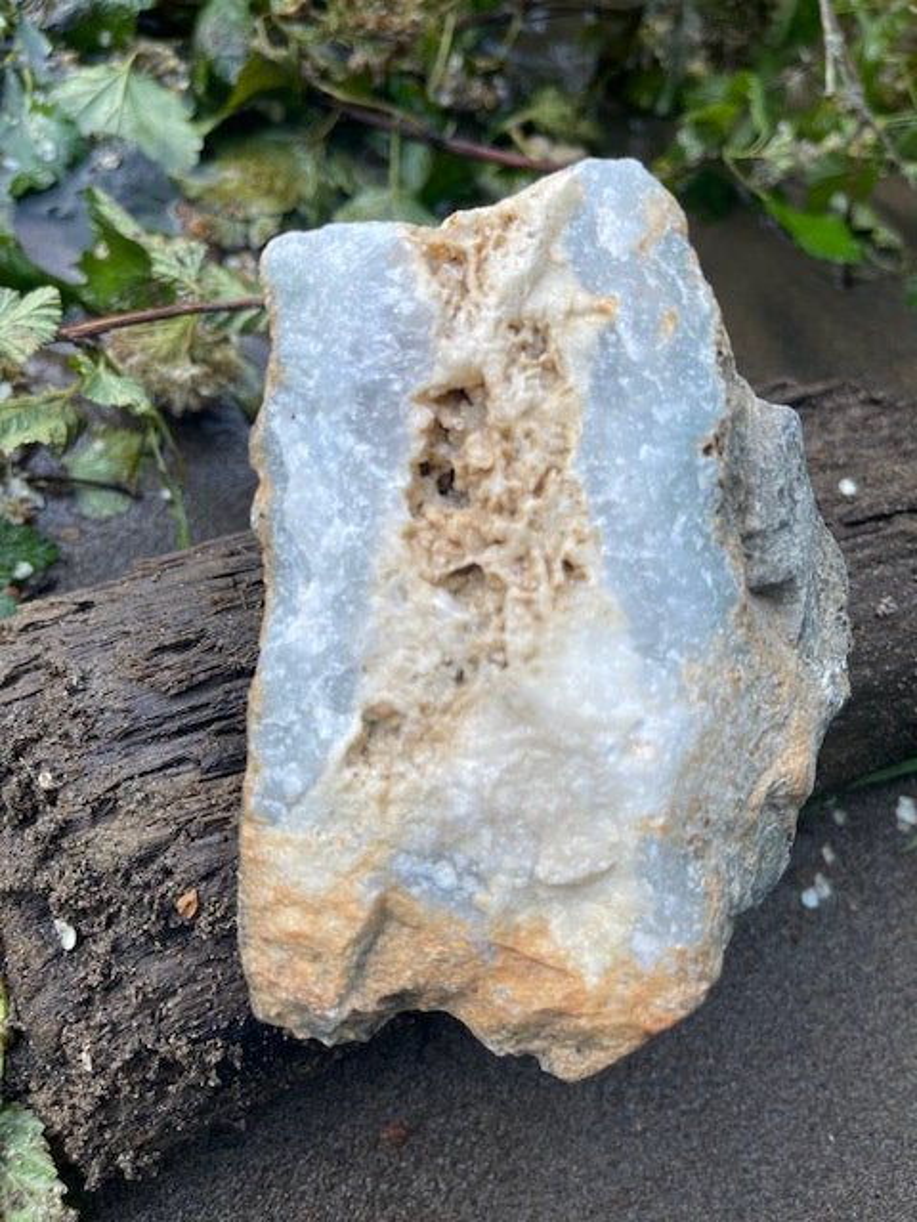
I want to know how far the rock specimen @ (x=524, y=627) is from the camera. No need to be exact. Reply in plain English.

It's 11 inches away.

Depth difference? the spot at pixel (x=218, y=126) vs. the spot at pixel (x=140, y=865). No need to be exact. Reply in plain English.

by 5 inches

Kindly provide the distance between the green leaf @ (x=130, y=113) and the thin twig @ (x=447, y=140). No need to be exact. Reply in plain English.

Somewhere around 3 inches.

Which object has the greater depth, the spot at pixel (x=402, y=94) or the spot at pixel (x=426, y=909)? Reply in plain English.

The spot at pixel (x=402, y=94) is further.

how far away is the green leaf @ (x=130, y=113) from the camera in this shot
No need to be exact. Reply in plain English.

The camera is 16 inches from the green leaf @ (x=130, y=113).

